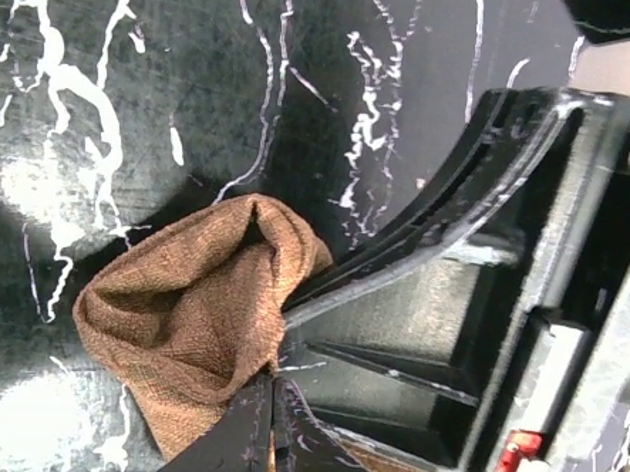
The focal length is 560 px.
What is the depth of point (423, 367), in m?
0.15
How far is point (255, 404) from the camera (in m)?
0.12
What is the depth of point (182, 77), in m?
0.15
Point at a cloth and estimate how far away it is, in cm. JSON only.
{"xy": [182, 314], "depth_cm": 15.2}
